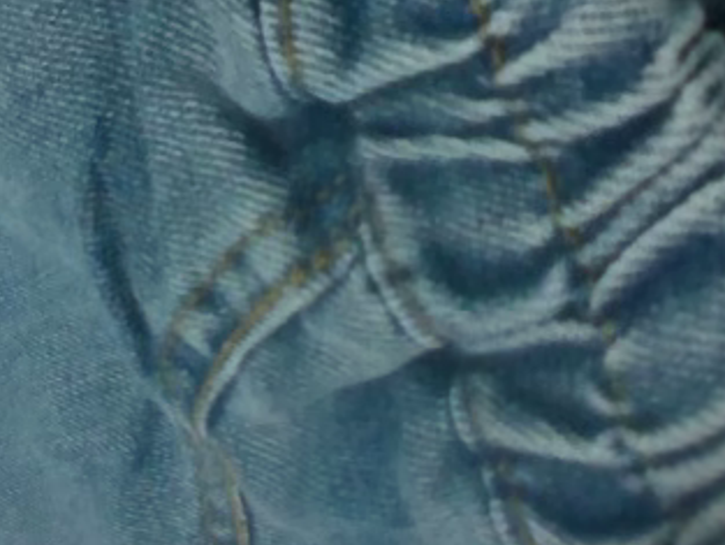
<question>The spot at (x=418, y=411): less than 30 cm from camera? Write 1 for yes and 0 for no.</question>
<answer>1</answer>
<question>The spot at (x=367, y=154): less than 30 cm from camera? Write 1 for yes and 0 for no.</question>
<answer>1</answer>
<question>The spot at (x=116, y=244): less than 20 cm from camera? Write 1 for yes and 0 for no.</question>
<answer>1</answer>
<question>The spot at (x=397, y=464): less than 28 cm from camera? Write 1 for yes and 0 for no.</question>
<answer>1</answer>
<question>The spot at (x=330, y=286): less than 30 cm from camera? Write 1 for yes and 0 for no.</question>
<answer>1</answer>
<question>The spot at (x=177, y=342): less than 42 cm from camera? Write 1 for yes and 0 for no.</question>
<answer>1</answer>
